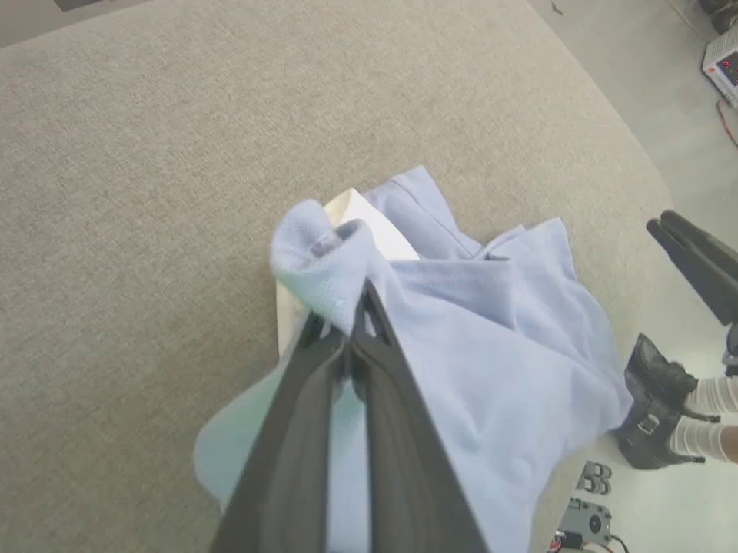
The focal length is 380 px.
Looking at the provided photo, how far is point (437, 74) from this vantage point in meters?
0.345

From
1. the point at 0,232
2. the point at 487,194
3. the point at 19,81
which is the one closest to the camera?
the point at 0,232

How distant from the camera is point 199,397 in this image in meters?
0.171

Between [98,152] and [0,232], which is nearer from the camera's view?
[0,232]

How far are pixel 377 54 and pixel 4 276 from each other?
0.304 meters

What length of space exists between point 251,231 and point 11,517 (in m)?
0.160

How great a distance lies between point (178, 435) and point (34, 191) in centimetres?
13.7

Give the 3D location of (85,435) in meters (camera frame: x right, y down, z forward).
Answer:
(-0.118, 0.067, 0.147)

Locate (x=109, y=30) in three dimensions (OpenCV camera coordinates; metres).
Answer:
(-0.161, -0.154, 0.213)

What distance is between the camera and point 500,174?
0.332m

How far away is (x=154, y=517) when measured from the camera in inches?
5.93

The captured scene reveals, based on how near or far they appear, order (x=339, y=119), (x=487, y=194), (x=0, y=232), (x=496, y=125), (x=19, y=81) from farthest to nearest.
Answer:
(x=496, y=125) → (x=487, y=194) → (x=339, y=119) → (x=19, y=81) → (x=0, y=232)

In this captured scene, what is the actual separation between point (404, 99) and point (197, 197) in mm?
197

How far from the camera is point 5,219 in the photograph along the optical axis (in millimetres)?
156

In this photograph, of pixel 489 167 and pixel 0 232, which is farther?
pixel 489 167

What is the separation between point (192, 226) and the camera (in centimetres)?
19.5

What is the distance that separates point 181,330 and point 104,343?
0.033 metres

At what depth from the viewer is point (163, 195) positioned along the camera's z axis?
7.66 inches

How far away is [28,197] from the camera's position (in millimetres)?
163

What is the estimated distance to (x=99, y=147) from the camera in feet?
0.615

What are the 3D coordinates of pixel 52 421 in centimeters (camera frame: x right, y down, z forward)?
(-13.0, 6.0, 14.3)

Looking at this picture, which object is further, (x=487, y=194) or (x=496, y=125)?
(x=496, y=125)

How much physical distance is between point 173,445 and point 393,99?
28.5 cm
